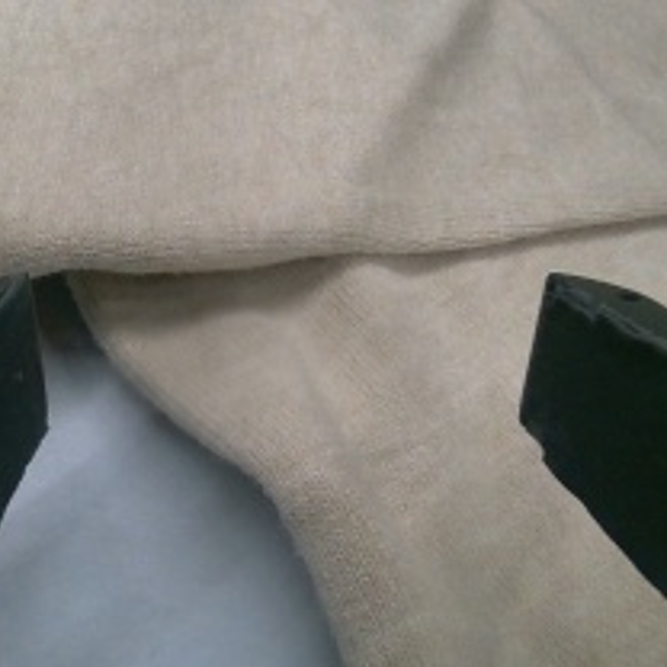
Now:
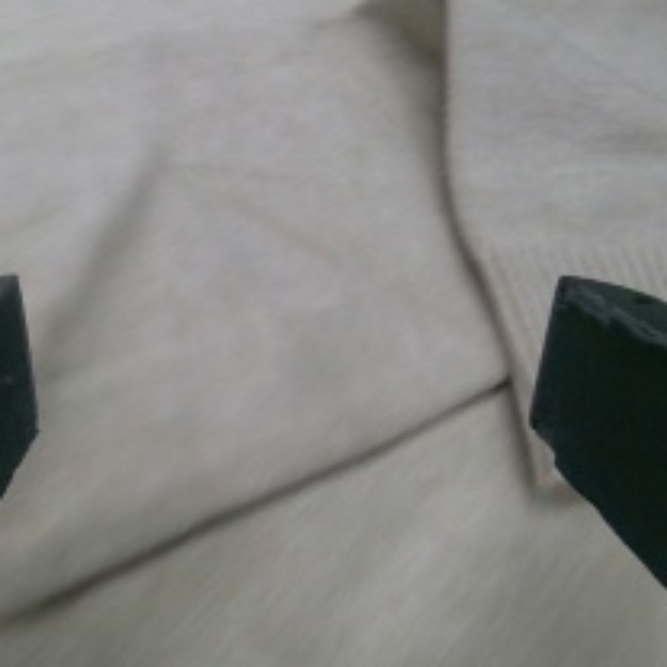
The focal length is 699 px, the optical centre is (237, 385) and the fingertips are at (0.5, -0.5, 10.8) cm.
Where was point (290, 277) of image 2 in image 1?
[621, 78]
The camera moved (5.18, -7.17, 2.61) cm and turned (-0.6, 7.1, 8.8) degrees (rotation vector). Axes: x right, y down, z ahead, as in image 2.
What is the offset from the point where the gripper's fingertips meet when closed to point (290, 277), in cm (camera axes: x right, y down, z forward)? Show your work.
In image 1: (621, 78)
Lens distortion: small
With the camera's turn undone = (621, 78) rotated by (0.6, -7.1, -8.8) degrees = (469, 40)
Parallax in y = 40 - 277 = -237 px
Pixels from centre = 40 - 385 = -345 px
Depth = (focal length * move down - pixels from centre * move ahead) / parallax = (699 * (-7.17) - (-345) * 2.61) / (-237) = (-5011.83 - (-900.45)) / (-237) = -4111.38 / (-237) = 17.3 cm
Right of the camera = (x - centre x) * depth / focal length = (290 - 237) * 17.3 / 699 = 1.3 cm
Down from the camera = (y - centre y) * depth / focal length = (277 - 385) * 17.3 / 699 = -2.7 cm
From the fingertips = (right, down, depth) - fingertips = (1.3, -2.7, 17.3) - (0.5, -0.5, 10.8) = (0.8, -2.2, 6.5) cm
Between the fingers? no
